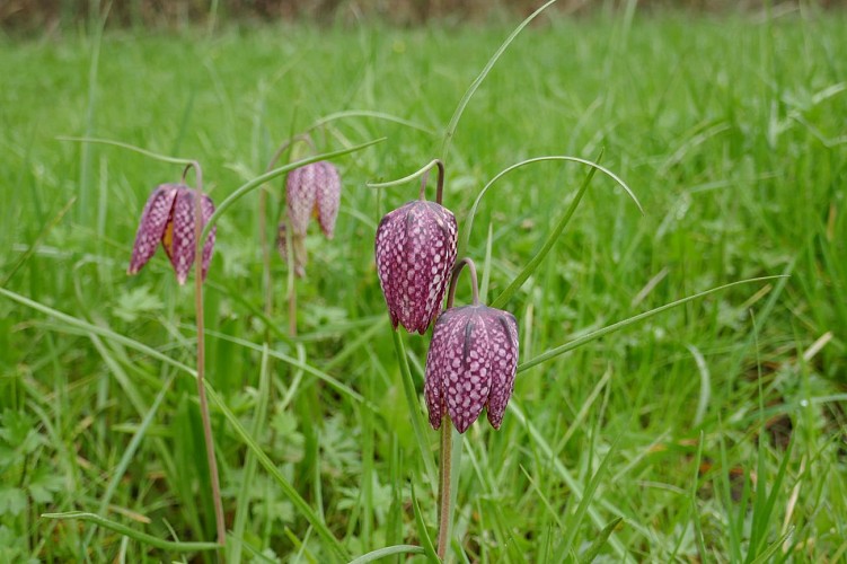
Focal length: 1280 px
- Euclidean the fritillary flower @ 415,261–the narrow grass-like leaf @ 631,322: 6cm
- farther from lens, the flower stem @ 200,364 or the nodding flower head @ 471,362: The flower stem
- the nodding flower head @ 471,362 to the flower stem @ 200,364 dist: 10cm
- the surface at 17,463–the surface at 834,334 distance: 35cm
